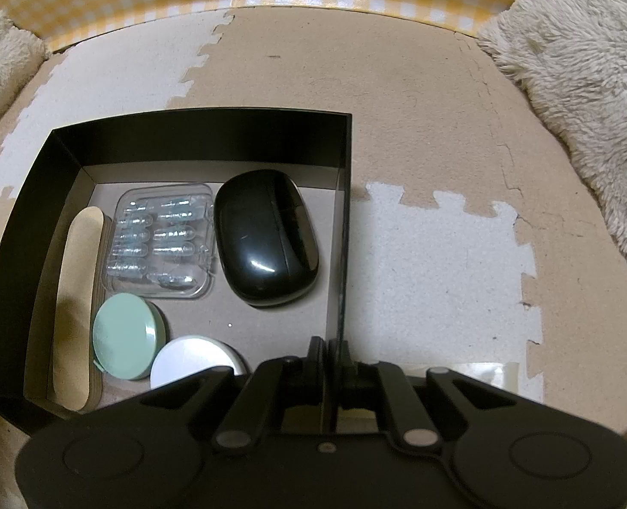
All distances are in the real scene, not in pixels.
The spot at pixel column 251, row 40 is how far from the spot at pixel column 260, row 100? 113 millimetres
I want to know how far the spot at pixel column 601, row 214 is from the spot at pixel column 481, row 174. 146 millimetres
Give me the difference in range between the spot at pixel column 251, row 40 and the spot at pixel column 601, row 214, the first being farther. 73 millimetres
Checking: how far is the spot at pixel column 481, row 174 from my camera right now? 218 millimetres
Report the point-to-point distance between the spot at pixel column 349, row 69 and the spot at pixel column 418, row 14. 171 millimetres
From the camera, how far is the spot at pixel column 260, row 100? 243 millimetres
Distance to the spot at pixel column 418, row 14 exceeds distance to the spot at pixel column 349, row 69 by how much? 43 millimetres
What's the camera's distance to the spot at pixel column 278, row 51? 273 millimetres
